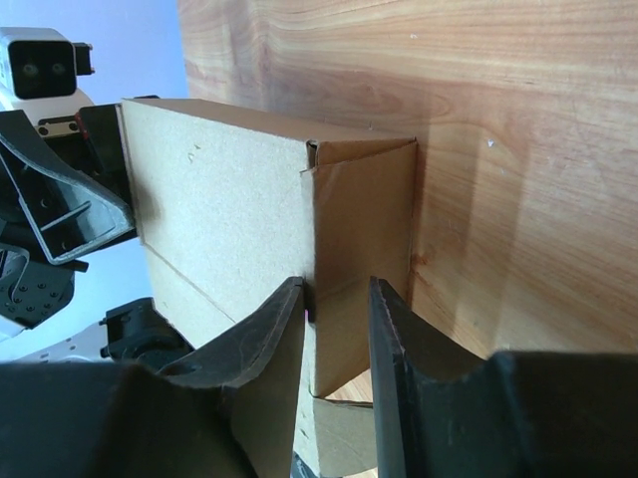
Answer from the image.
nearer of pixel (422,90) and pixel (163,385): pixel (163,385)
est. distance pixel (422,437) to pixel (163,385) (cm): 3
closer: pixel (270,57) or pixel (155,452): pixel (155,452)
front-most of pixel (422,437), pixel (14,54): pixel (422,437)
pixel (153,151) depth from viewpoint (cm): 23
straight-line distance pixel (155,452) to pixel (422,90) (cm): 14
